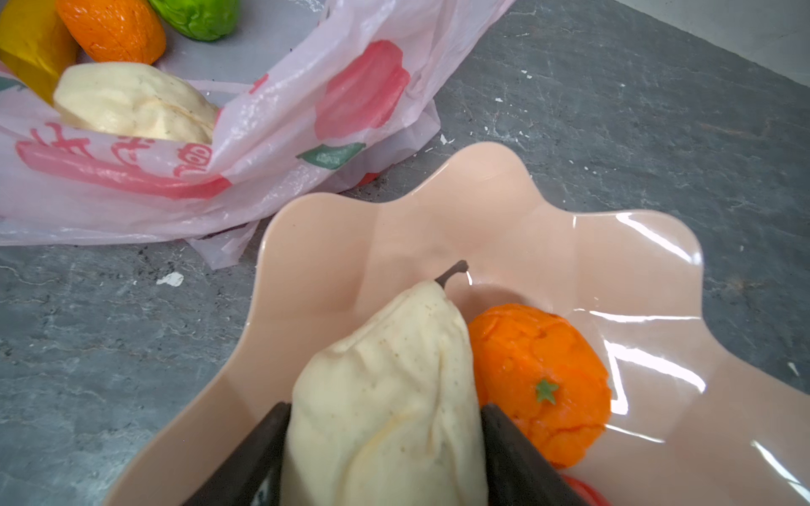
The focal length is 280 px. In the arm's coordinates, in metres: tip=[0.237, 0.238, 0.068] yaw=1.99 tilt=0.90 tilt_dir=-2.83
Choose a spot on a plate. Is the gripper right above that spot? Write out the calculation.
Plate: pixel (482, 175)
Where the gripper would land: (384, 415)
Offset right in the picture ≈ 0.047 m
Offset up in the picture ≈ 0.096 m
Picture right, in the arm's axes = (cos(yaw), sin(yaw)) = (cos(1.99), sin(1.99)) = (-0.407, 0.913)
Picture up, in the arm's axes = (-sin(yaw), cos(yaw)) = (-0.913, -0.407)
Move = offset right · picture right + offset up · picture up = 0.047 · (-0.407, 0.913) + 0.096 · (-0.913, -0.407) = (-0.107, 0.004) m
New position = tip + move = (0.237, 0.238) + (-0.107, 0.004) = (0.130, 0.242) m
Distance to move = √((-0.107)² + 0.004²) = 0.107 m
Lined up (within 0.02 m)? 0.107 ≥ 0.02, so no
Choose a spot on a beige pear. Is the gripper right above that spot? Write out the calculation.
Beige pear: pixel (395, 350)
Where the gripper would land: (384, 415)
Offset right in the picture ≈ 0.000 m
Offset up in the picture ≈ 0.017 m
Picture right, in the arm's axes = (cos(yaw), sin(yaw)) = (cos(1.99), sin(1.99)) = (-0.407, 0.913)
Picture up, in the arm's axes = (-sin(yaw), cos(yaw)) = (-0.913, -0.407)
Move = offset right · picture right + offset up · picture up = 0.000 · (-0.407, 0.913) + 0.017 · (-0.913, -0.407) = (-0.016, -0.007) m
New position = tip + move = (0.237, 0.238) + (-0.016, -0.007) = (0.221, 0.231) m
Distance to move = √((-0.016)² + (-0.007)²) = 0.017 m
Lined up (within 0.02 m)? 0.017 < 0.02, so yes
